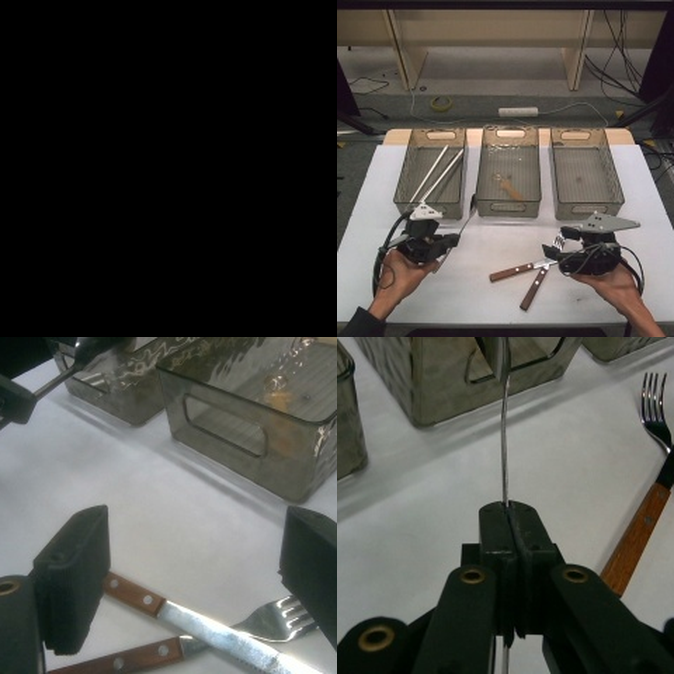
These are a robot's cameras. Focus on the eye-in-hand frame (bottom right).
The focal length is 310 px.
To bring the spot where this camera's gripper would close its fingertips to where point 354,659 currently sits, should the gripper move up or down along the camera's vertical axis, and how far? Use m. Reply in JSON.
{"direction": "down", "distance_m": 0.018}

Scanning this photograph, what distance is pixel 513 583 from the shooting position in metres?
0.082

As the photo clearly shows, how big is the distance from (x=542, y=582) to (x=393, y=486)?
141 mm

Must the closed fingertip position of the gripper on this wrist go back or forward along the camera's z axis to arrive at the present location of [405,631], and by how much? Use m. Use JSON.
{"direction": "back", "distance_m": 0.059}

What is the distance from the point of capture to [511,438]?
23.2 cm

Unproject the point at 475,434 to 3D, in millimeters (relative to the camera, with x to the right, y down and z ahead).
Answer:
(-23, -53, 225)

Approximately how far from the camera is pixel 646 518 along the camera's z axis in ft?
0.715

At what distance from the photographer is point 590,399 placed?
0.275 metres

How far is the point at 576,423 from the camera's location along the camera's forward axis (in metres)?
0.257

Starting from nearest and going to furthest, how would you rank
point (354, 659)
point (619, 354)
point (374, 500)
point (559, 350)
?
point (354, 659), point (374, 500), point (559, 350), point (619, 354)

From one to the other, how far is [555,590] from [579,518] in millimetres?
152

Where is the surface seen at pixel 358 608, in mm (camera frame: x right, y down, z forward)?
(-78, 55, 155)

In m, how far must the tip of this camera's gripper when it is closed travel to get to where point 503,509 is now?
0.007

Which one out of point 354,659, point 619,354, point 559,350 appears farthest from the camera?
point 619,354

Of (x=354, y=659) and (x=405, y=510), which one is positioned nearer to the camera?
(x=354, y=659)

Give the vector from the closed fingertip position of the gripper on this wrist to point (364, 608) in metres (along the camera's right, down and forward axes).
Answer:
(-0.075, 0.047, 0.042)

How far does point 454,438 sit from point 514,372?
0.065 meters

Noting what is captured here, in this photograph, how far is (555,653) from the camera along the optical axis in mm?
74

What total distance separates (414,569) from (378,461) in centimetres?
7.7

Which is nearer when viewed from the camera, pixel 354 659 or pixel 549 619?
pixel 354 659

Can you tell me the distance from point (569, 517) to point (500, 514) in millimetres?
118

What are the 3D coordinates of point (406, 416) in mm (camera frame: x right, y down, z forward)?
(-72, -65, 216)

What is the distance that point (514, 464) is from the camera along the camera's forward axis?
22.3 centimetres

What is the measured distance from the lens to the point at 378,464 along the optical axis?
19.4 cm

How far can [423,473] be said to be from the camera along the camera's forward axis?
0.200 meters

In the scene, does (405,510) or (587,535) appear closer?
(405,510)

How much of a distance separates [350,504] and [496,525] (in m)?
0.123
